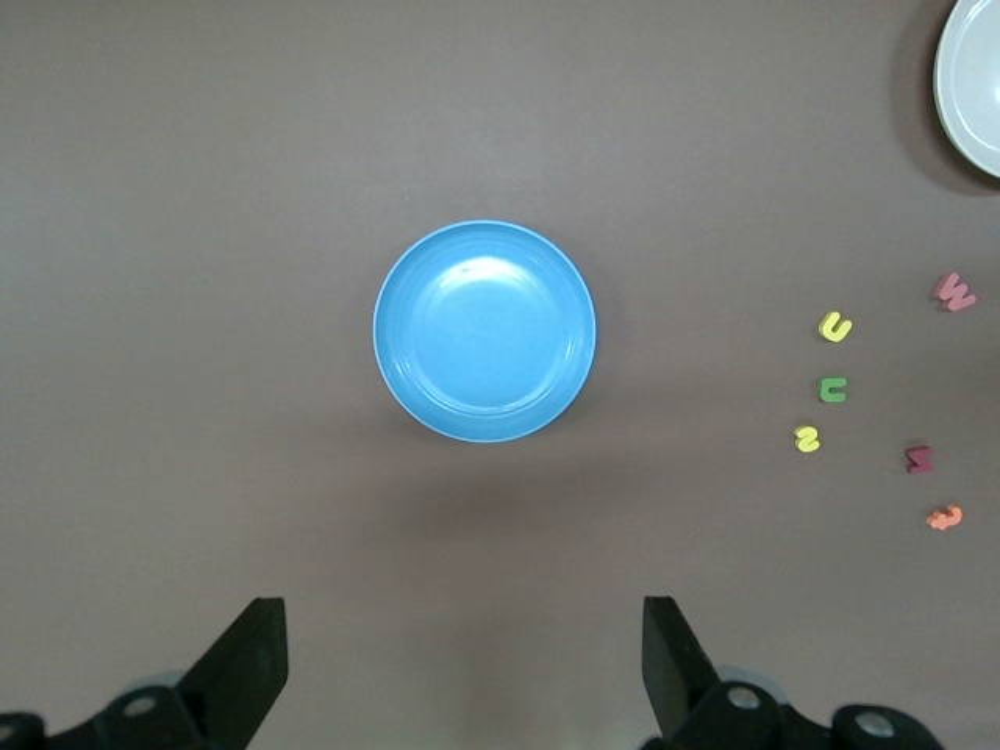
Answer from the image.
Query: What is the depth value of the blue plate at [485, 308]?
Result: About 0.553 meters from the camera.
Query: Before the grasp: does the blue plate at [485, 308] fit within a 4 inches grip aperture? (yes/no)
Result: no
